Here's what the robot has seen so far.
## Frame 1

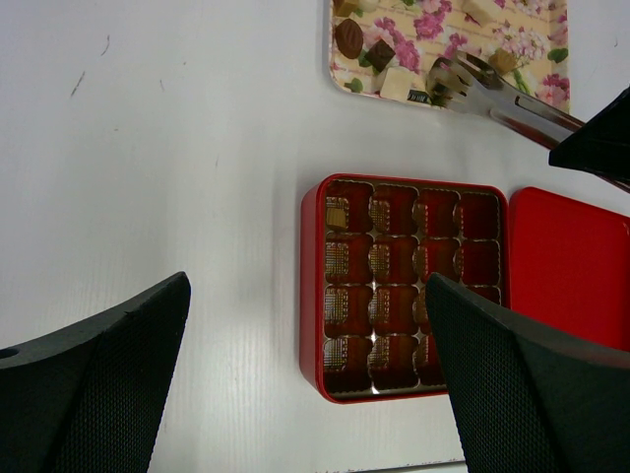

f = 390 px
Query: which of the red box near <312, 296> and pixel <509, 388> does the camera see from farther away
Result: the red box near <312, 296>
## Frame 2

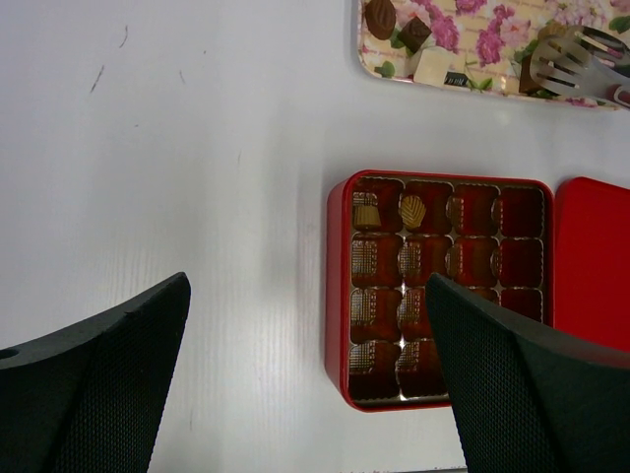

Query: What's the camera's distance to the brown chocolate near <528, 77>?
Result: 37.2 cm
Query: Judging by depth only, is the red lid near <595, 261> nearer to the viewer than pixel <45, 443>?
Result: no
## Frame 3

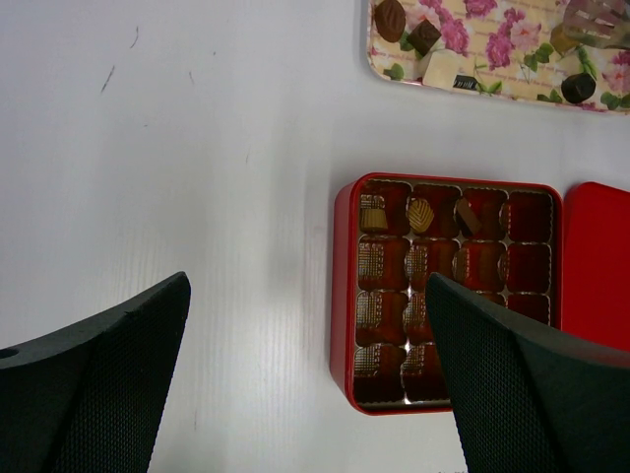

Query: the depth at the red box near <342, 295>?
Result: 30.1 cm
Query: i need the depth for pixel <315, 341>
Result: 33.3 cm
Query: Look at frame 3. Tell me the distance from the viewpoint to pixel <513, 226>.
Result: 32.3 cm
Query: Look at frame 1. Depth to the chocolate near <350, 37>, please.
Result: 37.3 cm
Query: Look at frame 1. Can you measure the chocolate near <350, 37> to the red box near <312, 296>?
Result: 25.2 cm
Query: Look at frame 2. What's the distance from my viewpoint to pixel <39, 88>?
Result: 29.3 cm
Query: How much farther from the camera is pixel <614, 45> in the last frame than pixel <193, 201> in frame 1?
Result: 6.6 cm
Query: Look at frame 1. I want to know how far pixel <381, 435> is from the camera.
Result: 36.1 cm
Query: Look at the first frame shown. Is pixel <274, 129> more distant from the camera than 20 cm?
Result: yes
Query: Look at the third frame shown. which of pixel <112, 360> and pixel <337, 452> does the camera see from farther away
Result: pixel <337, 452>
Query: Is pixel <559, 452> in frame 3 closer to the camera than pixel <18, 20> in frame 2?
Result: yes
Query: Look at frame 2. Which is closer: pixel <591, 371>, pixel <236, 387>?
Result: pixel <591, 371>
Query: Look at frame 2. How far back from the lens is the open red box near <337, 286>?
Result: 29.9 cm
